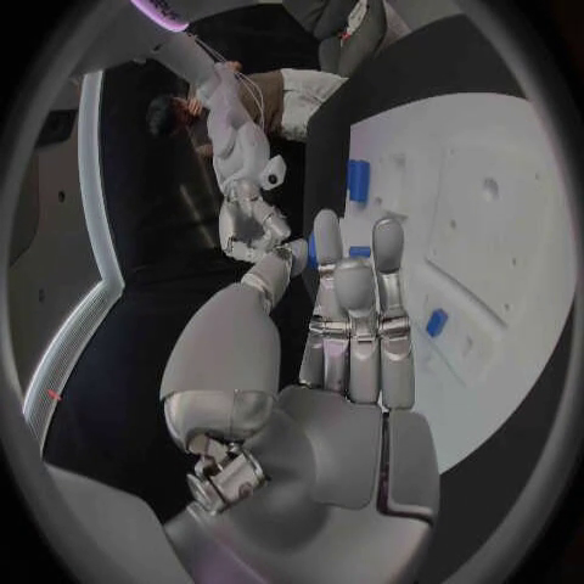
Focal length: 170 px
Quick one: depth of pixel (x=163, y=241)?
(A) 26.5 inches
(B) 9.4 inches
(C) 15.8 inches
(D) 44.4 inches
D
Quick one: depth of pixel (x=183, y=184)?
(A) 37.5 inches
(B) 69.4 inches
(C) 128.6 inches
A
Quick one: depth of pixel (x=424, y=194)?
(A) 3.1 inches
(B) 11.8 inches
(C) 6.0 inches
C
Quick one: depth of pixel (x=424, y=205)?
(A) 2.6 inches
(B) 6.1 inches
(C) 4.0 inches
B
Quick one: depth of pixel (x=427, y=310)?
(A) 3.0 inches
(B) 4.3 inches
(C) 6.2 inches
C
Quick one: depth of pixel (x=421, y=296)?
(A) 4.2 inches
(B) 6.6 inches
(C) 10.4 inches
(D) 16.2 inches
B
